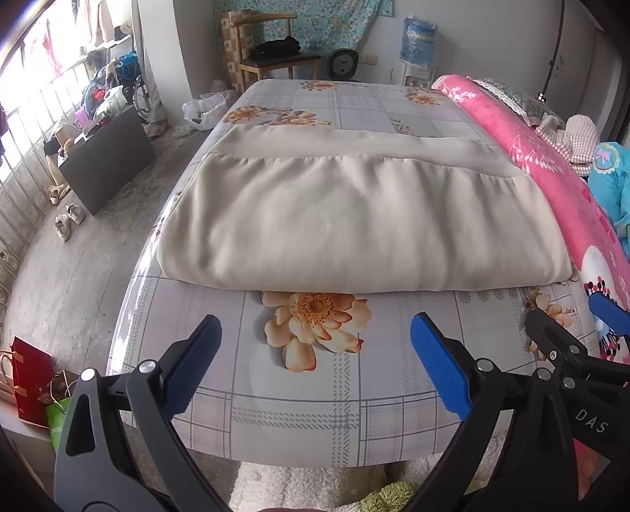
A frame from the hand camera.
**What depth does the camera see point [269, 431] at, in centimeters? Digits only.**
14.3

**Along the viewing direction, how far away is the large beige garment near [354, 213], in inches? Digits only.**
8.3

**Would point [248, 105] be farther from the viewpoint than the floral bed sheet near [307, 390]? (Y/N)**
Y.

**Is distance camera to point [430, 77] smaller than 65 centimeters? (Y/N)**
N.

